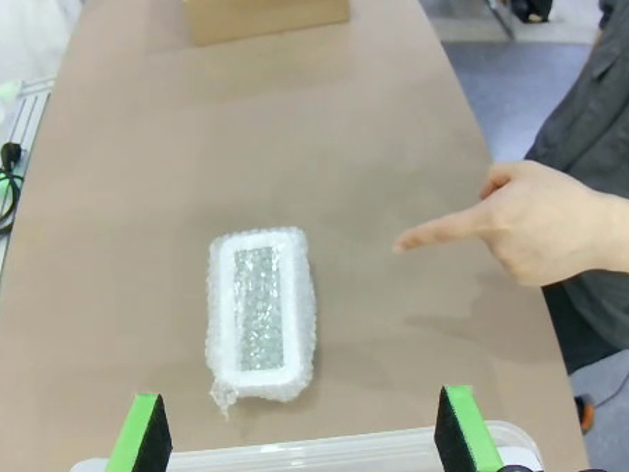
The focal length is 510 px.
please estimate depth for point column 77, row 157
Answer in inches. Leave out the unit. 24.5
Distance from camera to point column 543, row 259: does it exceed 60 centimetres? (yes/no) No.
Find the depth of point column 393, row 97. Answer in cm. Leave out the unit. 64.5
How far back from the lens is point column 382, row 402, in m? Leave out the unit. 0.436
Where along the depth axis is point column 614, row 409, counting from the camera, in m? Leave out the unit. 1.261
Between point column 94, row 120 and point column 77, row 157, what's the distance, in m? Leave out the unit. 0.067
